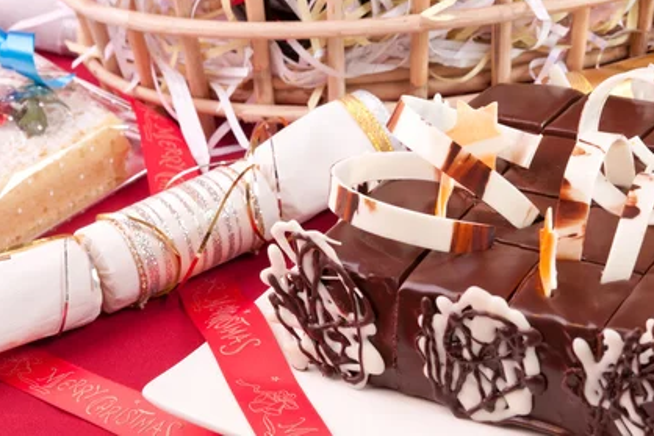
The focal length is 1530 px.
The red ribbon with text at (161, 147) is at a depth of ninety-one centimetres.
Relative to the camera, the spot at (379, 332) sits at a depth of seventy-two centimetres.
The scene depth at the basket rim at (402, 24) is eighty-four centimetres.
From where the picture was taken, the spot at (288, 335) is about seventy-five centimetres away.
The chocolate piping decoration at (319, 314) sits seventy-three centimetres from the camera.
The scene depth at the spot at (124, 308) is eighty-two centimetres.
The spot at (16, 180) is at a depth of eighty-five centimetres.
